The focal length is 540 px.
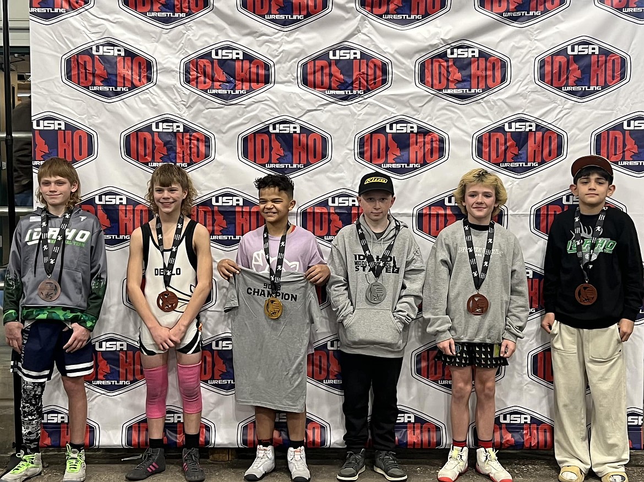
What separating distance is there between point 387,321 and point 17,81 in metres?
2.64

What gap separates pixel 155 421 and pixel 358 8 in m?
2.58

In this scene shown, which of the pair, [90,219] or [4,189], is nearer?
[90,219]

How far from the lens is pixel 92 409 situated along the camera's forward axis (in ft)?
10.4

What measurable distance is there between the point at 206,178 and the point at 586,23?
2.34 metres

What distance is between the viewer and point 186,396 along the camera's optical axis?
298 cm

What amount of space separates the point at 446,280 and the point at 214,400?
4.95 ft

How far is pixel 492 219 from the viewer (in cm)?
309

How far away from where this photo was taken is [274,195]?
290 centimetres

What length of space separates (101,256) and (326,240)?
4.07 feet

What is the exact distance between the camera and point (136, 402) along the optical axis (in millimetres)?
3186

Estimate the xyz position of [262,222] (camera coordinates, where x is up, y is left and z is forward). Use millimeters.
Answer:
(108, 345, 3146)

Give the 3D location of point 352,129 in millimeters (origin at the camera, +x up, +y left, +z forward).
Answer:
(639, -176, 3125)

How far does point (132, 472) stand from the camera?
9.61 feet

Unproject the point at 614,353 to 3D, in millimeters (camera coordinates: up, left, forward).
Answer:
(-598, -1557, 2895)

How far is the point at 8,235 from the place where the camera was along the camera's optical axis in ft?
11.1

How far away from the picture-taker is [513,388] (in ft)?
10.5

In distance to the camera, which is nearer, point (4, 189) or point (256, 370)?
point (256, 370)

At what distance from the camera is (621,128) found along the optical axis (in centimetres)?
312

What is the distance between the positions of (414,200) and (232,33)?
1.42m
